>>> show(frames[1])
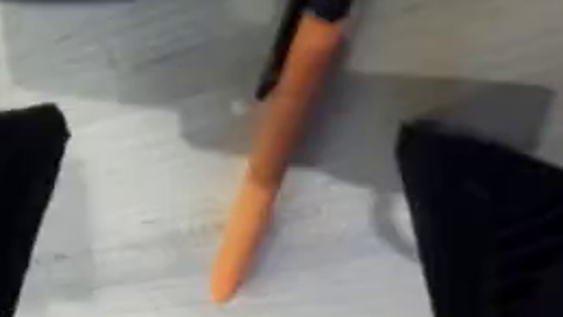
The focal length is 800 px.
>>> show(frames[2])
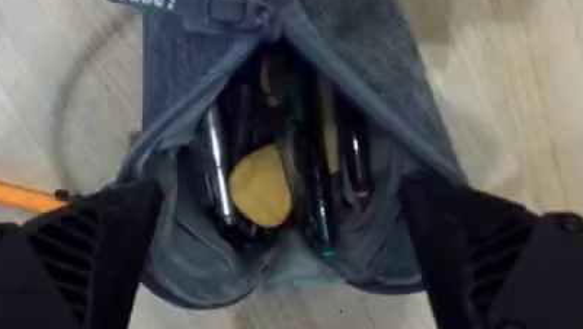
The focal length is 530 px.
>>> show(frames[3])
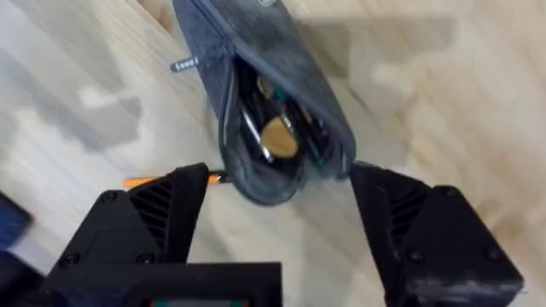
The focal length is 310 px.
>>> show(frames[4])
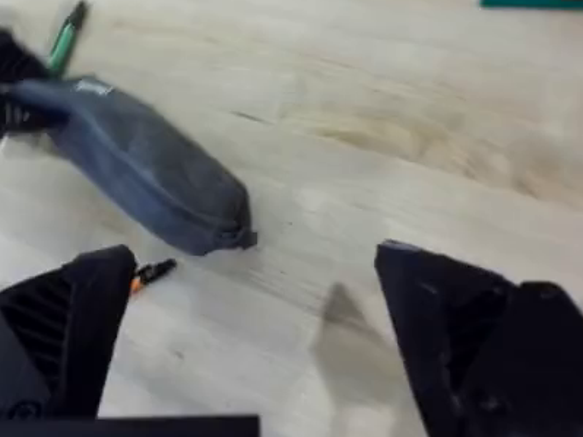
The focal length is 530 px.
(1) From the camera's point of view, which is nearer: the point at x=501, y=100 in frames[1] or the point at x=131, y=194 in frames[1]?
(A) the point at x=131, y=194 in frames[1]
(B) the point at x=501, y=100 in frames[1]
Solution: B
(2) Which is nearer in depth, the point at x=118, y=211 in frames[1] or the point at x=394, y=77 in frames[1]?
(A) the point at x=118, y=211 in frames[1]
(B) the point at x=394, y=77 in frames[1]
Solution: B
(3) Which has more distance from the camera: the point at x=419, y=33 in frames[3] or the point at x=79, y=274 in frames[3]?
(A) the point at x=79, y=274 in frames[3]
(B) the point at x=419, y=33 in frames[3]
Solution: B
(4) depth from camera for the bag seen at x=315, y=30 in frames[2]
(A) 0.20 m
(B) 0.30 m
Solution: A
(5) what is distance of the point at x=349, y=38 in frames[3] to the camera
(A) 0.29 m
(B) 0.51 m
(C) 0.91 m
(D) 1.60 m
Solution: A
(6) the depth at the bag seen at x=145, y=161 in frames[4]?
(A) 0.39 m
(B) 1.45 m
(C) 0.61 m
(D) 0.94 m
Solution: A
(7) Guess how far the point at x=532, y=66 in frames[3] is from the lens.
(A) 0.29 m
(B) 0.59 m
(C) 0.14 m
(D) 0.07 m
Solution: A
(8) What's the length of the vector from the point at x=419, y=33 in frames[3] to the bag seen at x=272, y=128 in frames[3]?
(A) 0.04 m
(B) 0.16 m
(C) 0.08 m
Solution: B
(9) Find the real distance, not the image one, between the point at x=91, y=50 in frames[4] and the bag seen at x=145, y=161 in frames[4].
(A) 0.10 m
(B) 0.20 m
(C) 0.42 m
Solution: B
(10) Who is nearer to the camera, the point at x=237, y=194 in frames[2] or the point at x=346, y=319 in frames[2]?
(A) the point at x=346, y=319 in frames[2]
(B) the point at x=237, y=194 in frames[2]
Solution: B
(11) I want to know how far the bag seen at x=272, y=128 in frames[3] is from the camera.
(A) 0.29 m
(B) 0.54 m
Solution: A
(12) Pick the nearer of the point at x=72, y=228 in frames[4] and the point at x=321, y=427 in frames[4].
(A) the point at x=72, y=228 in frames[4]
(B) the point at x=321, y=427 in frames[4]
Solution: B
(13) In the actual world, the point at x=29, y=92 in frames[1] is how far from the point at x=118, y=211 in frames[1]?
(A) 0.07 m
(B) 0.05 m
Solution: B
